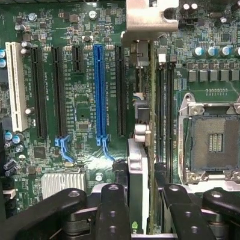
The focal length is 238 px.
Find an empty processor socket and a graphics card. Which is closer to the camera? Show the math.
Empty processor socket: pixel (215, 138), depth ≈ 24.1 cm
Graphics card: pixel (143, 132), depth ≈ 14.3 cm
Compare the depths: 14.3 < 24.1
Closer to the camera: graphics card
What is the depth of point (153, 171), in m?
0.14
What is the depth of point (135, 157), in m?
0.14
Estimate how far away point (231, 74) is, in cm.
23.0
